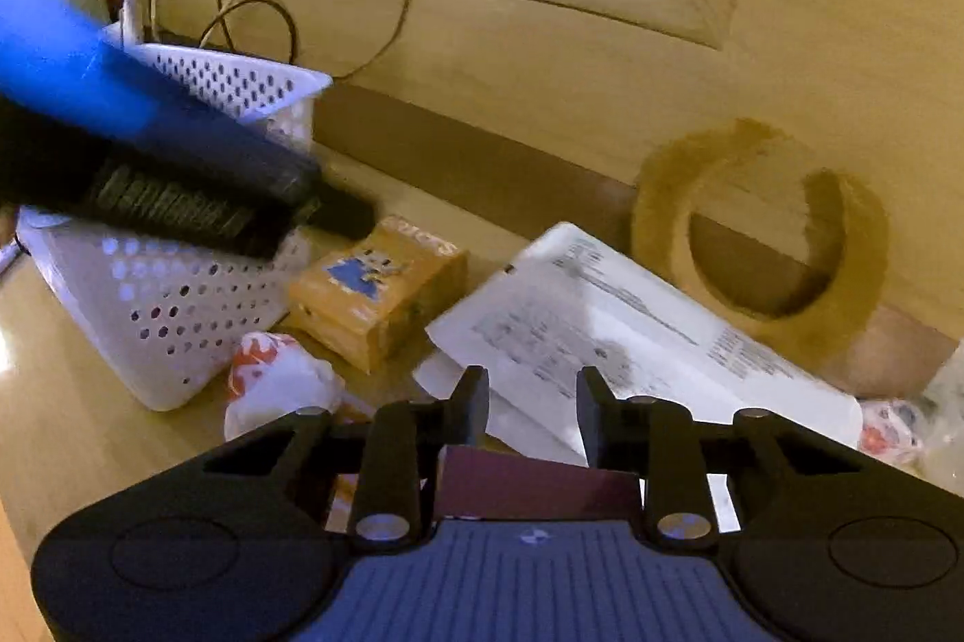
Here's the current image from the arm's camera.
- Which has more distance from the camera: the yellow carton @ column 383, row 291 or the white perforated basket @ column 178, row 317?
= yellow carton
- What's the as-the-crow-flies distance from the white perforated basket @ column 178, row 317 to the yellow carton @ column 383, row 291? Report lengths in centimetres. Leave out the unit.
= 13.6
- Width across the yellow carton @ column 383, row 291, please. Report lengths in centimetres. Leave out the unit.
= 7.8
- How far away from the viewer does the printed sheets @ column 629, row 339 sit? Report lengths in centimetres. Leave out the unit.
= 30.3
